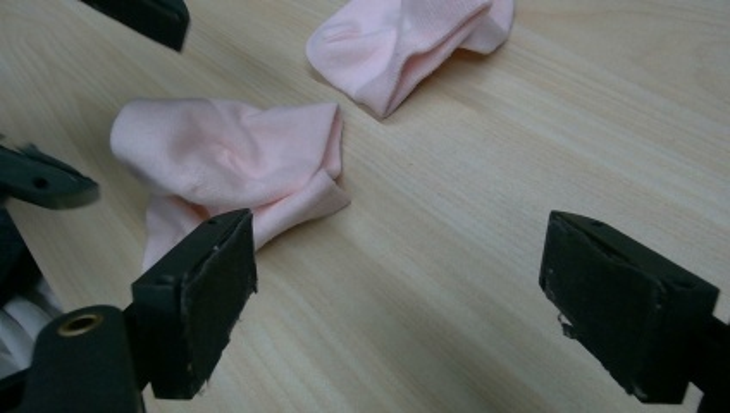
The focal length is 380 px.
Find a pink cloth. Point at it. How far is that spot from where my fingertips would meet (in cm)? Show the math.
Where the fingertips would meet: pixel (394, 228), depth ≈ 11.2 cm
Pink cloth: pixel (224, 157), depth ≈ 15.1 cm
Forward = object depth - fingertip depth = 15.1 - 11.2 = 3.9 cm
Right of the fingertips ≈ -6.5 cm
Down from the fingertips ≈ -2.6 cm
Total distance = sqrt(forward^2 + right^2 + down^2) = sqrt(3.9^2 + (-6.5)^2 + (-2.6)^2) = 8.0 cm
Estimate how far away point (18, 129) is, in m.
0.231
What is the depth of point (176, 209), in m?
0.153
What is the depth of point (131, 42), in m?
0.242
